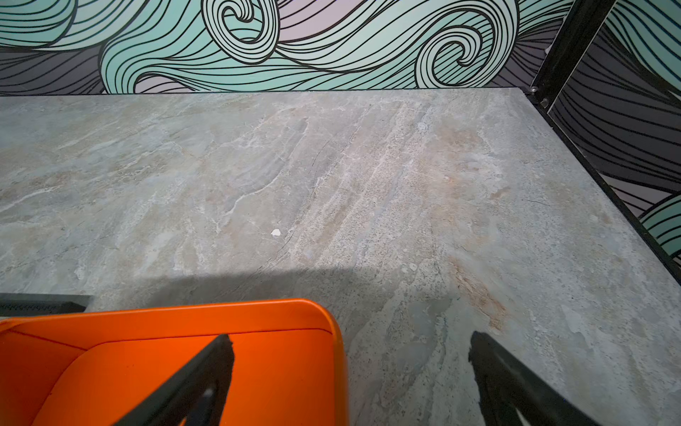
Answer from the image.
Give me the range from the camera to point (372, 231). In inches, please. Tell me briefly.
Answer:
8.5 inches from the camera.
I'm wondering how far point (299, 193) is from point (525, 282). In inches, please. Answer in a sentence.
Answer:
I get 8.1 inches.
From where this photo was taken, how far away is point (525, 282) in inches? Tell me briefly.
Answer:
Approximately 7.2 inches.
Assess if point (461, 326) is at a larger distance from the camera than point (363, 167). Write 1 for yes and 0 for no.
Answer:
0
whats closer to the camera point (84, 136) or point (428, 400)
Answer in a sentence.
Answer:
Point (428, 400) is closest.
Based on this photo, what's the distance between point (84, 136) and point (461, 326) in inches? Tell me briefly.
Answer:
About 19.3 inches apart.
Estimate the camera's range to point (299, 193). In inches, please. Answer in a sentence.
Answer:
The camera is 9.7 inches from point (299, 193).
